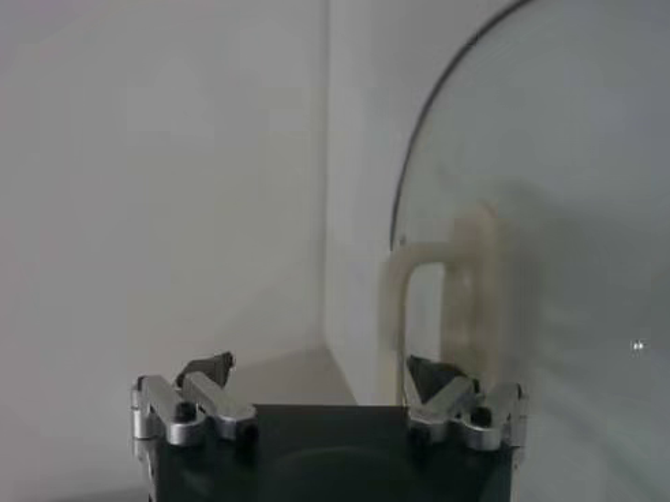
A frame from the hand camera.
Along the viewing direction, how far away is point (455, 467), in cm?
Roughly 13.7 centimeters
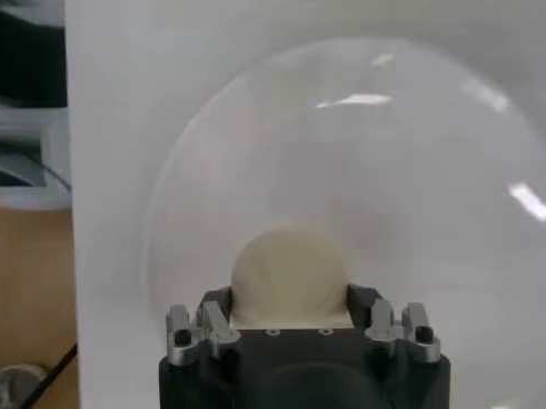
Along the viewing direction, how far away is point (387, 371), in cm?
Roughly 14.0 centimeters
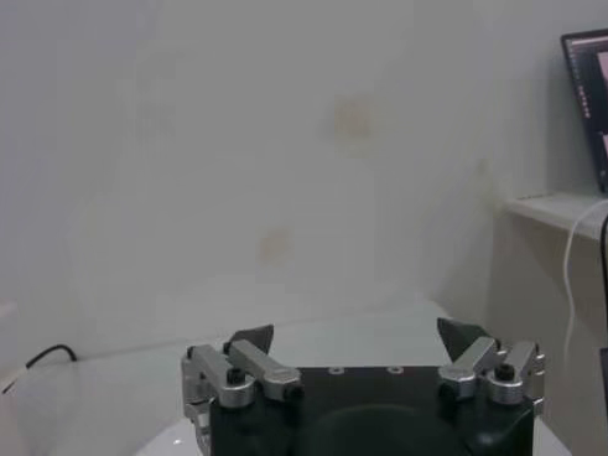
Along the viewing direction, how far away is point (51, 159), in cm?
Roughly 63.1 centimeters
